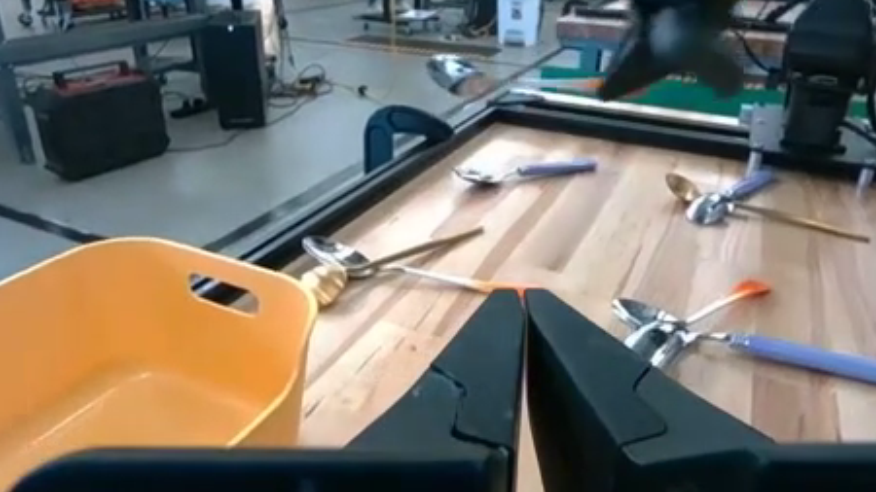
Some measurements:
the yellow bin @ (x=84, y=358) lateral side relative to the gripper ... left
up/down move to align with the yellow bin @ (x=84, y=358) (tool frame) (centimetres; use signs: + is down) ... 12.6
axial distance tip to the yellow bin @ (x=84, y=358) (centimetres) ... 17.8
